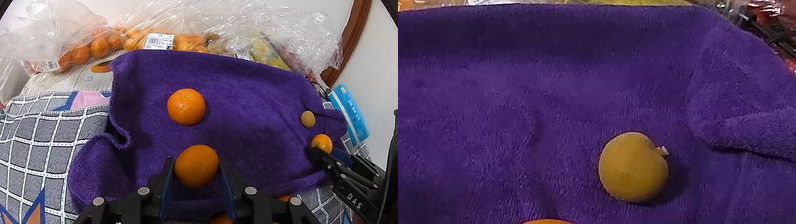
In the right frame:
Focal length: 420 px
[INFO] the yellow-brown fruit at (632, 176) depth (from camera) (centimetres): 15.4
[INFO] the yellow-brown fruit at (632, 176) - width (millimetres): 28
